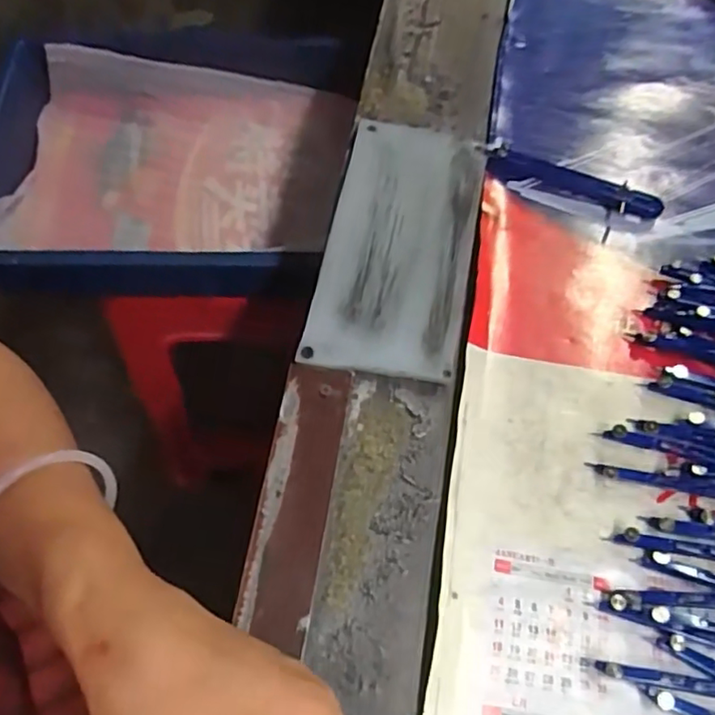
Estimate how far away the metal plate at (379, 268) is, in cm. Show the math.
Edge pixels: (414, 128), (373, 374)
True size ≈ 16.3 cm
Size in pixels = √((414 − 373)² + (374 − 128)²) = 249 px
Focal length ≈ 610 px
Depth = focal length × true size / size in pixels = 610 × 16.3 / 249 = 39.9 cm
